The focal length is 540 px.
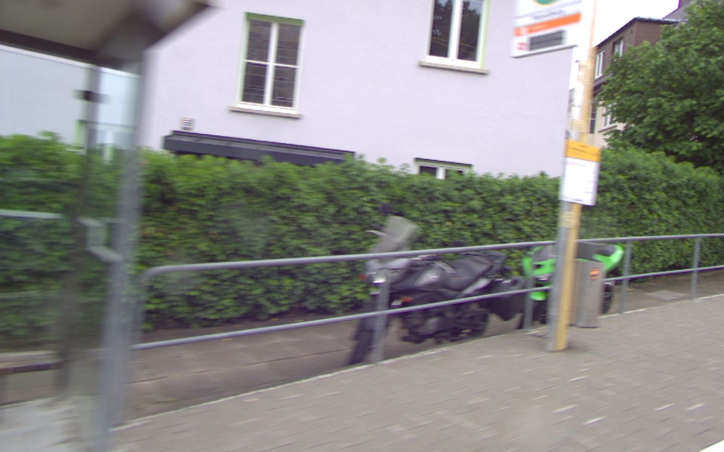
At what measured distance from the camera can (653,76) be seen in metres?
15.9

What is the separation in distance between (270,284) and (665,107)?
13.5m

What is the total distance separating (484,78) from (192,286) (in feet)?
20.8

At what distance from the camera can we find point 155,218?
5800 mm

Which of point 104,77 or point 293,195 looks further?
point 293,195

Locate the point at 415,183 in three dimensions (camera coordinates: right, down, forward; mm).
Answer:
(745, -588, 7648)

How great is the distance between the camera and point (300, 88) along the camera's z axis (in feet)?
30.6

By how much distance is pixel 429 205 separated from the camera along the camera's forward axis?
771 cm

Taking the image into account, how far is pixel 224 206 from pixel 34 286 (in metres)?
2.05

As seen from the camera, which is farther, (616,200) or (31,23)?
(616,200)

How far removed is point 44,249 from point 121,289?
84 cm

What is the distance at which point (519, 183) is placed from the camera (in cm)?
872

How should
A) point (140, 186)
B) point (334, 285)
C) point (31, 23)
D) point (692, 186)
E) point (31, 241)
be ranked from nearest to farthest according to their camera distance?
1. point (31, 23)
2. point (31, 241)
3. point (140, 186)
4. point (334, 285)
5. point (692, 186)

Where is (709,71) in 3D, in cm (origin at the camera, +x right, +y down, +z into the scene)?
(917, -394, 1464)

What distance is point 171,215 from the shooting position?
589 cm

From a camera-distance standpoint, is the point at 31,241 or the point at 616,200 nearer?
the point at 31,241

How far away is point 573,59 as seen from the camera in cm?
472

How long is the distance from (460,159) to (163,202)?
224 inches

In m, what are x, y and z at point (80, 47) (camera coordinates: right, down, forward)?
(-1.87, -1.14, 3.46)

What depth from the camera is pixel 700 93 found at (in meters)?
15.2

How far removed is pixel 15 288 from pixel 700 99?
1658 centimetres

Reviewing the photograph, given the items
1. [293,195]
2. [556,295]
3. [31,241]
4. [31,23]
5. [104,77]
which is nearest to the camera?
[31,23]

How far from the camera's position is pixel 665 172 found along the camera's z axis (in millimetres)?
11293
